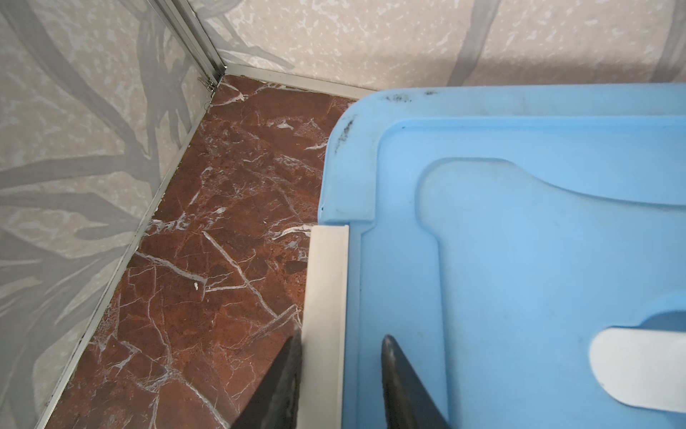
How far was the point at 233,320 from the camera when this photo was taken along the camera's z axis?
0.275 meters

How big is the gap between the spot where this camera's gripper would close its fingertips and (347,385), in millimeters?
11

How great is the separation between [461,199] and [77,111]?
40.3 centimetres

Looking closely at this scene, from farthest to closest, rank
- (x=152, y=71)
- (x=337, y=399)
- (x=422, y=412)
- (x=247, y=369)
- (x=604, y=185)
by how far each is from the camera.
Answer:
1. (x=152, y=71)
2. (x=247, y=369)
3. (x=604, y=185)
4. (x=337, y=399)
5. (x=422, y=412)

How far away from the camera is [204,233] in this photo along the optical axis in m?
0.309

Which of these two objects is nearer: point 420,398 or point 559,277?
point 420,398

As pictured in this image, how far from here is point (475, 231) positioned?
10.7 centimetres

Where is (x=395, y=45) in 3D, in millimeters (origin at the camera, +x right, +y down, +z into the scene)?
(70, -202, 310)

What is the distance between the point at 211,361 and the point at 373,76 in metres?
0.403

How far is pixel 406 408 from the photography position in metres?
0.062

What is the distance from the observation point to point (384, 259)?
106mm

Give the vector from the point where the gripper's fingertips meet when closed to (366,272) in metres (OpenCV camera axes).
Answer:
(0.012, -0.027, 0.011)

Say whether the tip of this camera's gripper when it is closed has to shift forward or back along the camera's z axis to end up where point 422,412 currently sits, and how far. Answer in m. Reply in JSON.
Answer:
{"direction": "back", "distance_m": 0.034}

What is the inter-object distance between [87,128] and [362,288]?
1.251ft

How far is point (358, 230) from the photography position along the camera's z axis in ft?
0.357

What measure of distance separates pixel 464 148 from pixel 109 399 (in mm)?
407

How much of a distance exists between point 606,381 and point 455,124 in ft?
0.370

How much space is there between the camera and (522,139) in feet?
0.391

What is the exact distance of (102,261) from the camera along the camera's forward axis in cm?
33.5

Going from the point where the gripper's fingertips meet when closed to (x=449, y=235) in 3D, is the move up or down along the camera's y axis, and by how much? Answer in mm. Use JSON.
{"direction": "up", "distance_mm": 42}

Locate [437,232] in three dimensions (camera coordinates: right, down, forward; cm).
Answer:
(4.3, 0.8, 10.8)

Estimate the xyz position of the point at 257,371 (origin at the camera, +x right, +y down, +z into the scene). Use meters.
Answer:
(-0.091, 0.158, 0.258)

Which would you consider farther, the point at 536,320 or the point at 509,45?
the point at 509,45

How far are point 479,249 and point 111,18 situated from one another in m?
0.438

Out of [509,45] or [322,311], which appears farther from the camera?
[509,45]

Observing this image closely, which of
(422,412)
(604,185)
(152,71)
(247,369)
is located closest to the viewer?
(422,412)

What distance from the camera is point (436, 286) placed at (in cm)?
10.2
